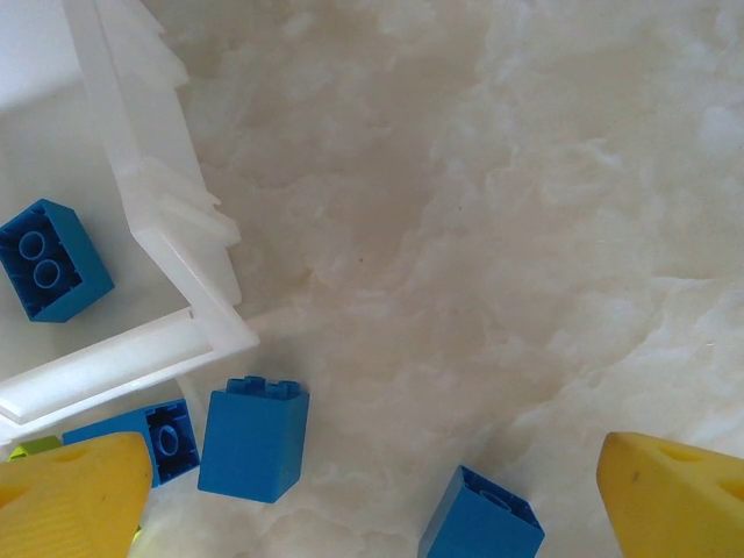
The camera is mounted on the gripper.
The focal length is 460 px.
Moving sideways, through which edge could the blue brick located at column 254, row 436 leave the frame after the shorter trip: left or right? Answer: Left
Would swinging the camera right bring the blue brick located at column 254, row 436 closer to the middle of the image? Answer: No
